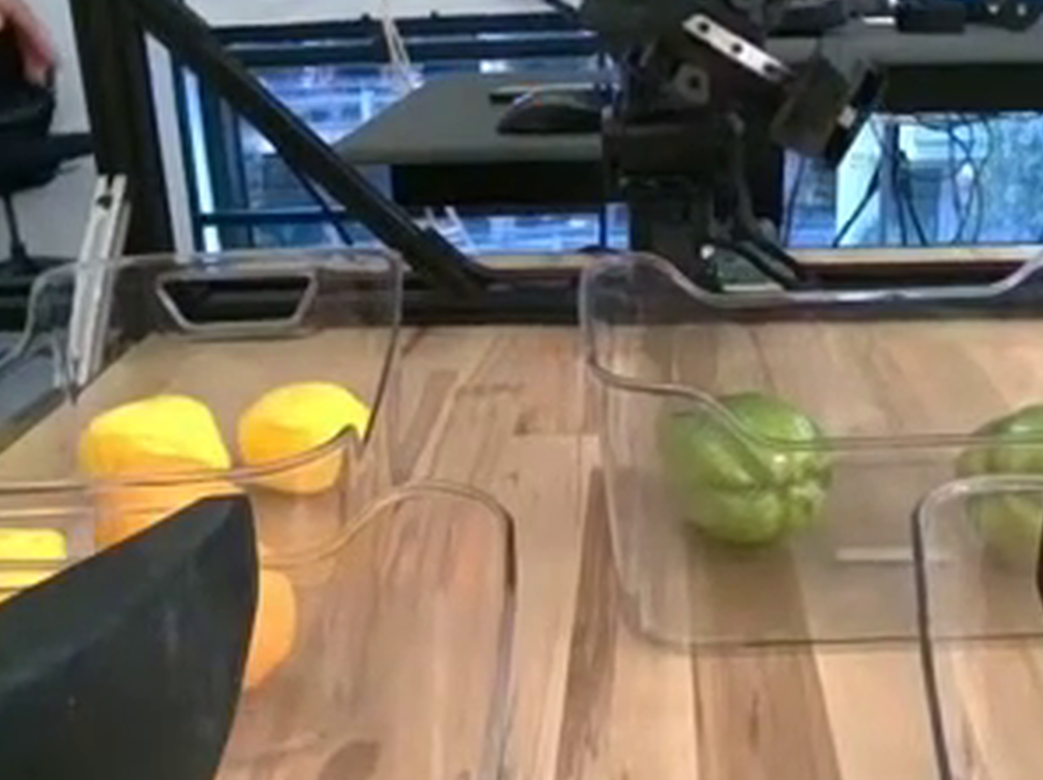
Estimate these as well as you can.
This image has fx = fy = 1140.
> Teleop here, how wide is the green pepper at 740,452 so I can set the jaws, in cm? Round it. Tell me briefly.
Looks like 6 centimetres.
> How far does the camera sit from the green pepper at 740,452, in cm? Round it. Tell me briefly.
Somewhere near 45 centimetres.
